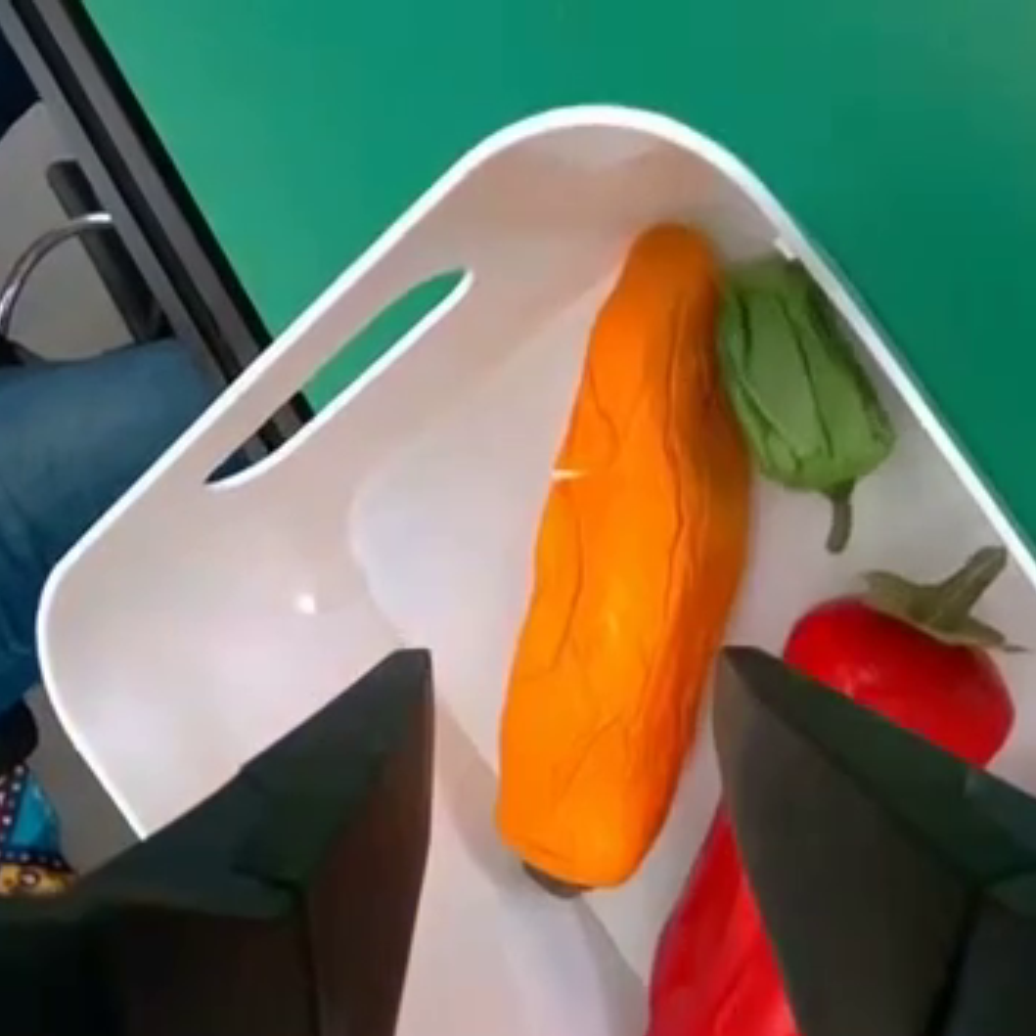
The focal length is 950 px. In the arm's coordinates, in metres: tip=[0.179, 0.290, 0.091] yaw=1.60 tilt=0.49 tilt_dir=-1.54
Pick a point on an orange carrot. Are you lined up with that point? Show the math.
Orange carrot: pixel (626, 559)
Where the gripper would land: (755, 498)
Offset right in the image ≈ -0.016 m
Offset up in the image ≈ -0.008 m
Image right, in the arm's axes = (cos(yaw), sin(yaw)) = (cos(1.60), sin(1.60)) = (-0.029, 1.000)
Image up, in the arm's axes = (-sin(yaw), cos(yaw)) = (-1.000, -0.029)
Move = offset right × image right + offset up × image up = -0.016 × (-0.029, 1.000) + (-0.008) × (-1.000, -0.029) = (0.008, -0.016) m
New position = tip + move = (0.179, 0.290) + (0.008, -0.016) = (0.187, 0.274) m
Distance to move = √(0.008² + (-0.016)²) = 0.018 m
Lined up (within 0.02 m)? 0.018 < 0.02, so yes
